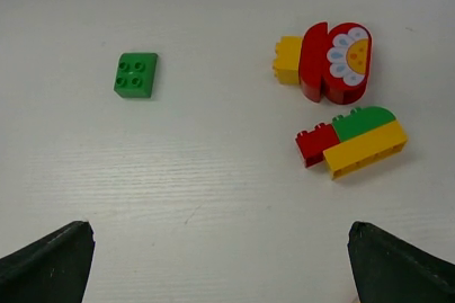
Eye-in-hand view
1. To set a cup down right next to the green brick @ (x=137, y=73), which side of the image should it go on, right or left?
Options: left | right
left
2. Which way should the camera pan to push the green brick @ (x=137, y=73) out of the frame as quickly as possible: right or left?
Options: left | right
right
